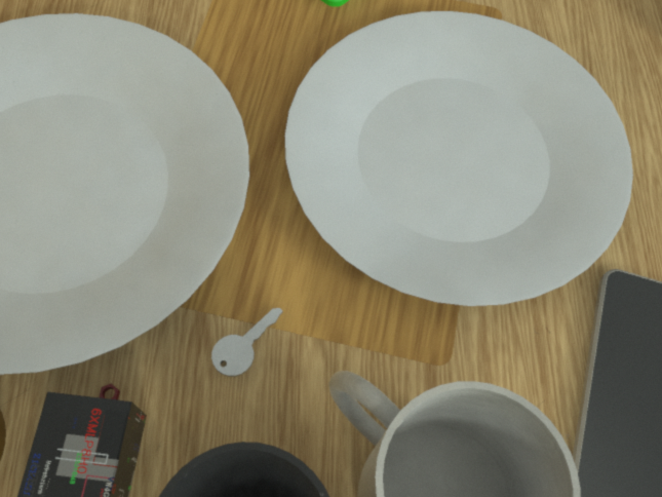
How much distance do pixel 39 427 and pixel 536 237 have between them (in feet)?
0.986

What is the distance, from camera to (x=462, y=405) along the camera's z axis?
31.8 centimetres

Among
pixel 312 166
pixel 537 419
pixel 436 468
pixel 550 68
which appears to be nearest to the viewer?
pixel 537 419

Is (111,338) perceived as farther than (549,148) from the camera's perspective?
No

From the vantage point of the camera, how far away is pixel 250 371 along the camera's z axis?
1.252 feet

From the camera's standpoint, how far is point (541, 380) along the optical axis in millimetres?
387

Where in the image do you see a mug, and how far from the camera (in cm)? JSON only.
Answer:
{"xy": [458, 449], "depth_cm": 36.4}

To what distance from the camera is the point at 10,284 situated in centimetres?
39.2

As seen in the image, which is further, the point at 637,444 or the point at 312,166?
the point at 312,166

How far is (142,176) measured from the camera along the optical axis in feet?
1.402

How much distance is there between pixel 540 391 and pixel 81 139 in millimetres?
328

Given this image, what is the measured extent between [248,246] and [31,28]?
0.713ft

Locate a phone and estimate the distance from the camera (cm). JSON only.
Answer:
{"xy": [647, 395], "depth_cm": 37.7}

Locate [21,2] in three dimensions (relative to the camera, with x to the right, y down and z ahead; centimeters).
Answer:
(-22.9, -18.2, 49.0)

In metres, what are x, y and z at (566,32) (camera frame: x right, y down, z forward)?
(0.175, -0.161, 0.499)

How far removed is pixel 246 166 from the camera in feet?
1.346

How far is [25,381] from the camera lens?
374 millimetres

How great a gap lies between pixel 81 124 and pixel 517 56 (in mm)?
303

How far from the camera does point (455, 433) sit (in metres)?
0.368

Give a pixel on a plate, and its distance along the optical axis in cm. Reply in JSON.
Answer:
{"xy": [459, 158], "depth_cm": 44.3}
